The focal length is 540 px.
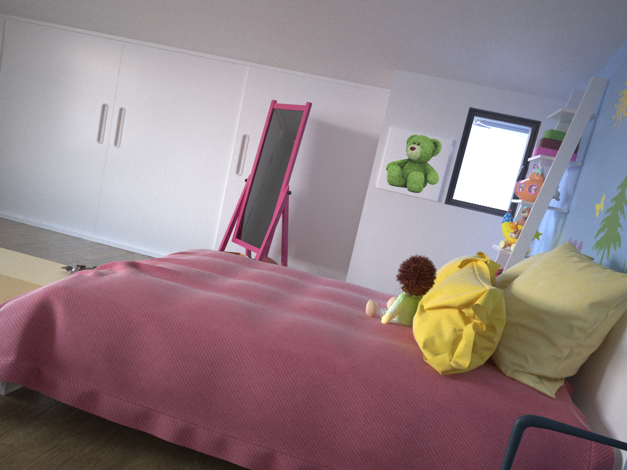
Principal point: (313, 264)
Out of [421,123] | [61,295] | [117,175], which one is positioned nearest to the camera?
[61,295]

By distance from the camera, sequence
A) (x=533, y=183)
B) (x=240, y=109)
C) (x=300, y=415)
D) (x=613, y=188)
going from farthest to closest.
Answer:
1. (x=240, y=109)
2. (x=533, y=183)
3. (x=613, y=188)
4. (x=300, y=415)

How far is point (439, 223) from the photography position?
12.8 ft

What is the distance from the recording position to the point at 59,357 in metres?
1.82

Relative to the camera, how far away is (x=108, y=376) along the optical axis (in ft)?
5.84

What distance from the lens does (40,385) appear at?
71.5 inches

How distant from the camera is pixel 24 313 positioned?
1.87m

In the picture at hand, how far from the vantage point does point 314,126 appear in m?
4.35

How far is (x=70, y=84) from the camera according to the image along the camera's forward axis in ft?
15.4

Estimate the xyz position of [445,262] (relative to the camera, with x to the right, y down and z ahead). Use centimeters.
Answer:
(96, -2, 394)

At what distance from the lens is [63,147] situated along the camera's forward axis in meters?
4.79

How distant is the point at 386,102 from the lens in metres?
4.22

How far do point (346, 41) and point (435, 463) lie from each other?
2.89 metres

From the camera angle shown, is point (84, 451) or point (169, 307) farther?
point (169, 307)

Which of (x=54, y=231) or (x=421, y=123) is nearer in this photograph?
(x=421, y=123)

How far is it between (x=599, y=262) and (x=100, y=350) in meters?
2.10

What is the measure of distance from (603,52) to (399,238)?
1694mm

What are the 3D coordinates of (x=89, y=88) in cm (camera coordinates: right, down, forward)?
(-193, -152, 468)

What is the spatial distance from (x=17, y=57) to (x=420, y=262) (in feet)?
14.2

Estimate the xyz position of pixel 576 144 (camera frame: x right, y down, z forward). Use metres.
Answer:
(1.46, -0.67, 3.01)

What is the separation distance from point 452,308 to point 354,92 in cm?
277

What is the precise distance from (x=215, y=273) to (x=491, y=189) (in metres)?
2.24

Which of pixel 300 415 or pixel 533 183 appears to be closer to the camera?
pixel 300 415
